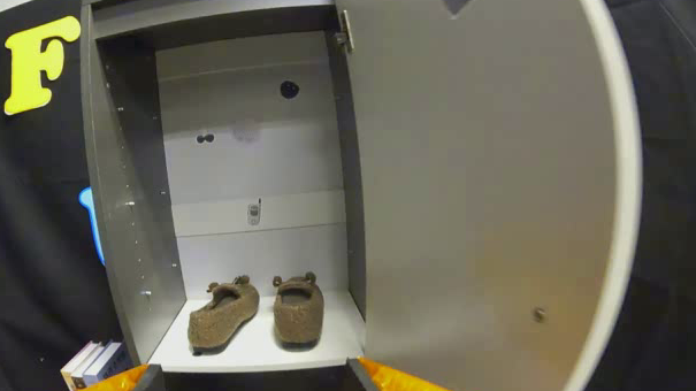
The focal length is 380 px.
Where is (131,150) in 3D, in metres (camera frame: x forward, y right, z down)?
(0.515, -0.333, -0.086)

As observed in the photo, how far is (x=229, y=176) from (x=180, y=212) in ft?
0.438

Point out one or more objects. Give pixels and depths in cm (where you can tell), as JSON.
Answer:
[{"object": "cabinet door", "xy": [487, 159]}, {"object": "grey shoe cabinet", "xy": [130, 171], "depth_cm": 50.0}]

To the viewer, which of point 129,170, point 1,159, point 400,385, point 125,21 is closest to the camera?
point 400,385

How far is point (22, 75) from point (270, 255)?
0.866m

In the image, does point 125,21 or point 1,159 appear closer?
point 125,21

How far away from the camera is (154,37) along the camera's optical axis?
510 millimetres

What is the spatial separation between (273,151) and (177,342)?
17.44 inches

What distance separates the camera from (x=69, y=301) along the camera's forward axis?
0.767 m

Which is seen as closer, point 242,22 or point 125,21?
point 125,21

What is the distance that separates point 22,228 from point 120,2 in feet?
2.484

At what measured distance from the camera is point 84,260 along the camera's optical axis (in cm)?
77.7

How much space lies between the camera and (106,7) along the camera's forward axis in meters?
0.385

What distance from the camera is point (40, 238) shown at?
2.416 feet

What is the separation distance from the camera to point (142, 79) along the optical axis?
571 millimetres

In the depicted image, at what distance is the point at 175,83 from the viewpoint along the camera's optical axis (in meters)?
0.672

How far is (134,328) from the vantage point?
0.431 metres

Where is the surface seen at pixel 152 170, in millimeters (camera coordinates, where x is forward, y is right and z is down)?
(600, -341, -54)
